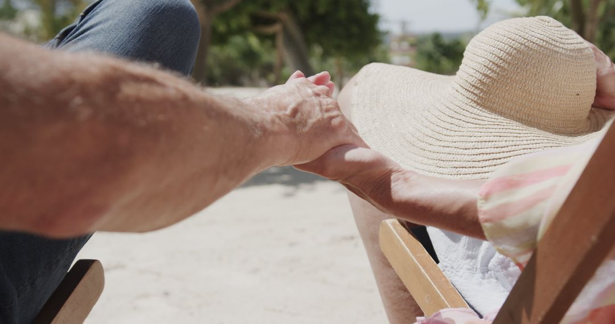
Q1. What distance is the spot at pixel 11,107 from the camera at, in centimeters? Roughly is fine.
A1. 69cm.

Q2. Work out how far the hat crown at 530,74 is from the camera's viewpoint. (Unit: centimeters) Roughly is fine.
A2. The hat crown at 530,74 sits about 117cm away.

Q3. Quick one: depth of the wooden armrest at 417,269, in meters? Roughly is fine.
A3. I'd estimate 1.07m.

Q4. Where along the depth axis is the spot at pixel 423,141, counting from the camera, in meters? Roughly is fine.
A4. Looks like 1.20m.

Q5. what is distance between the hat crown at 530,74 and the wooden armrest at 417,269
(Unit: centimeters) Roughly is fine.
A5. They're about 32cm apart.

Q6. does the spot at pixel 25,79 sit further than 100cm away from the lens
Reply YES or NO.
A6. NO

